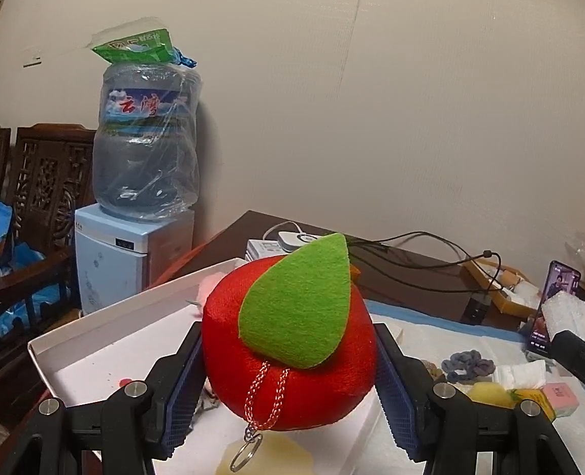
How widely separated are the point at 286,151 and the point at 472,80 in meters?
0.566

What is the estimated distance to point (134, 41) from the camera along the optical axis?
52.8cm

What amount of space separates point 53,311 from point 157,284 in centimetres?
63.8

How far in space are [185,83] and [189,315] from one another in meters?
0.543

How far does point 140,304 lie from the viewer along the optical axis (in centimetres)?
29.3

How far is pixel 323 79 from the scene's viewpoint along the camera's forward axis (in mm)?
754

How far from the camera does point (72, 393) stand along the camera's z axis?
0.190 meters

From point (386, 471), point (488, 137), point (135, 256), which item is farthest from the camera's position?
point (488, 137)

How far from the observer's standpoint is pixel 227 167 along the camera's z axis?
33.95 inches

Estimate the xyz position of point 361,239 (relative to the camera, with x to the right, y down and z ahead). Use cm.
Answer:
(18.1, 0.5, 81.3)

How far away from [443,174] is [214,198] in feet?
2.141

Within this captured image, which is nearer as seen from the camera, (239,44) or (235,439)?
(235,439)

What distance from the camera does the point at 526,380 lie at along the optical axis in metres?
0.274

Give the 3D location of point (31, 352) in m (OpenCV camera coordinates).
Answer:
(-0.209, 0.089, 0.172)

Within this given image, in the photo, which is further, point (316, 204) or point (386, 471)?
point (316, 204)

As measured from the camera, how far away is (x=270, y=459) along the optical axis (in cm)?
16.8

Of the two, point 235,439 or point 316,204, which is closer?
point 235,439

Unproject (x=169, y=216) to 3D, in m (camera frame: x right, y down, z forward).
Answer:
(-0.304, -0.053, 0.734)

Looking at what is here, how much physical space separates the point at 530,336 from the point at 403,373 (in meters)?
0.498

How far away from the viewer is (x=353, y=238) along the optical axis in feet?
2.698

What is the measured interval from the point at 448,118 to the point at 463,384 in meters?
0.683

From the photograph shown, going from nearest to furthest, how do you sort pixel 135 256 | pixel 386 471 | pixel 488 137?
pixel 386 471, pixel 135 256, pixel 488 137

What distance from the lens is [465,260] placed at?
0.792 metres
